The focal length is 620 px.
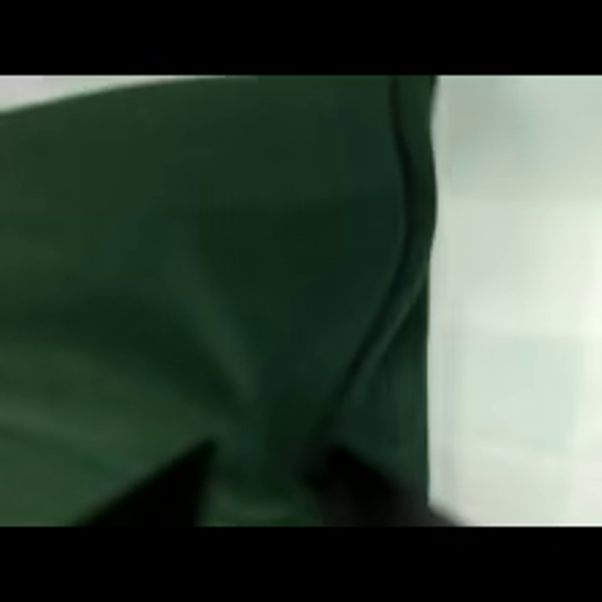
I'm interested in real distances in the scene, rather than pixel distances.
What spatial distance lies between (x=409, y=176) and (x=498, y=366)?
0.07 metres

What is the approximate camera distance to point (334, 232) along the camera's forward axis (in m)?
0.23

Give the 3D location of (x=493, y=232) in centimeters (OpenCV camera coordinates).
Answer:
(7.2, -3.2, 19.0)

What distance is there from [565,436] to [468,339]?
0.146 feet

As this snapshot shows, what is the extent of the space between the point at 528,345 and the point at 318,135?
0.10 metres

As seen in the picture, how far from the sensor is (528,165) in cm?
17.8

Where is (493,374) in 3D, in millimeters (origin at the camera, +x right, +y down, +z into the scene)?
(79, 14, 210)

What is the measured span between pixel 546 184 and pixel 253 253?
0.359 ft

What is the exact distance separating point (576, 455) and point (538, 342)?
42 mm

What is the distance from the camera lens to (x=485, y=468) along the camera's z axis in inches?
8.90

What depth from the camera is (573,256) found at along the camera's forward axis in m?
0.18

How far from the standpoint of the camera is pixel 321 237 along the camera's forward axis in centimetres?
23.1

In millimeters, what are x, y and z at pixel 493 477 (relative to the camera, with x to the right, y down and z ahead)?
(85, 52, 226)

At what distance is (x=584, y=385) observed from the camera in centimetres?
19.5

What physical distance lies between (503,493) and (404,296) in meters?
0.08

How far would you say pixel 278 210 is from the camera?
234 mm

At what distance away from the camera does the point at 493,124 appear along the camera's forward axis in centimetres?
17.9

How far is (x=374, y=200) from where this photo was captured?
0.711 ft
